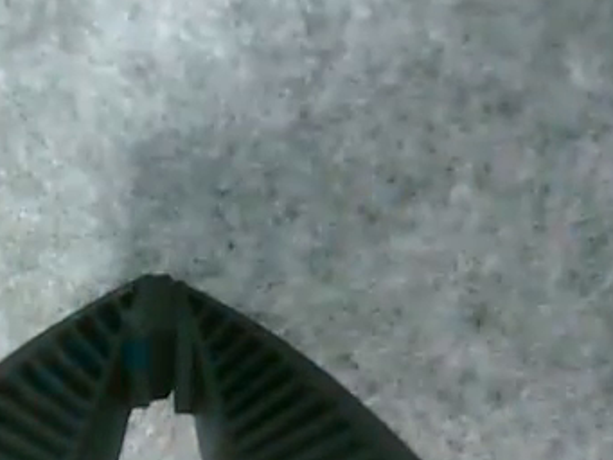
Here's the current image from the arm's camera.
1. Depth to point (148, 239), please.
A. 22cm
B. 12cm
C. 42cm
B.
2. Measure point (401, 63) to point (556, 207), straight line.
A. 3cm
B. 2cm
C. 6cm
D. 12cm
A.
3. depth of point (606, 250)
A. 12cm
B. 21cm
A.
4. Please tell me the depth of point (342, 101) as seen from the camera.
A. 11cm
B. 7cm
A.
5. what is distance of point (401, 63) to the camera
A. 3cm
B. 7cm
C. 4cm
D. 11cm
D.
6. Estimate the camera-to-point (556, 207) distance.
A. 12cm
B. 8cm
A.
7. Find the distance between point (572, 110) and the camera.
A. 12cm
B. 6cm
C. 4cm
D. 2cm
A.
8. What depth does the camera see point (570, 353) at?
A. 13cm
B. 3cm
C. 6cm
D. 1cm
A.
